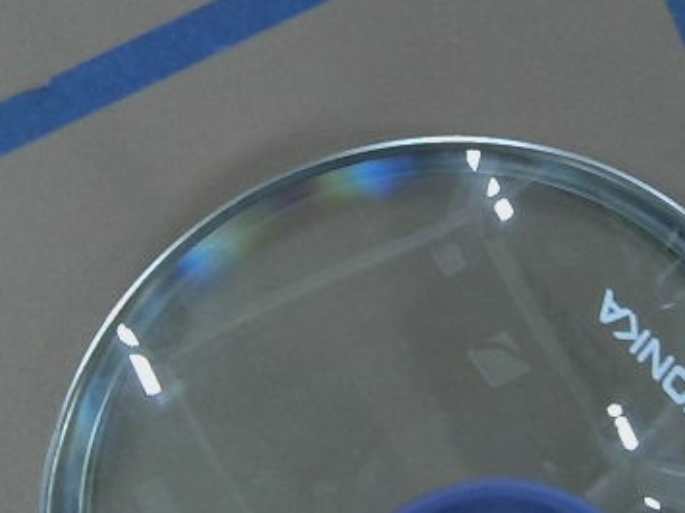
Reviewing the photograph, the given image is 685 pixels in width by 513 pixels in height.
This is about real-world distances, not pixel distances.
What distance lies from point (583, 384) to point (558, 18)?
0.083 m

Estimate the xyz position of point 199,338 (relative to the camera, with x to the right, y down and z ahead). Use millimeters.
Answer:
(-31, 18, 202)

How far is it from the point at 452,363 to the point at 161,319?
65mm

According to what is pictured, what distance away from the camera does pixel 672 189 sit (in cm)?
19.7

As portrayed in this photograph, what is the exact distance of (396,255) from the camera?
19.9cm

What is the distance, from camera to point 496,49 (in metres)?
0.193

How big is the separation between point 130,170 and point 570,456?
11.7 cm

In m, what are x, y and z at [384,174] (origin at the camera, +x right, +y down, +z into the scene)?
(0.009, -0.018, 0.196)

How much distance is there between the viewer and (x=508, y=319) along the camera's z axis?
20.0 centimetres

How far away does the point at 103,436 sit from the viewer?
205mm

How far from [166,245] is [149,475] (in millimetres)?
51

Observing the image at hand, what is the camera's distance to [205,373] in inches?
7.98

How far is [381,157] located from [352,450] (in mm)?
66

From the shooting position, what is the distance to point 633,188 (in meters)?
0.196

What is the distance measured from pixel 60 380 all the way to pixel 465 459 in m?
0.091

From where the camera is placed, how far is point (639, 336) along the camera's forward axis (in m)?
0.201

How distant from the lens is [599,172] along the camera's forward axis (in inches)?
7.71

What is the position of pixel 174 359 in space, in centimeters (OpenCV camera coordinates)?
(-3.7, 2.3, 20.2)
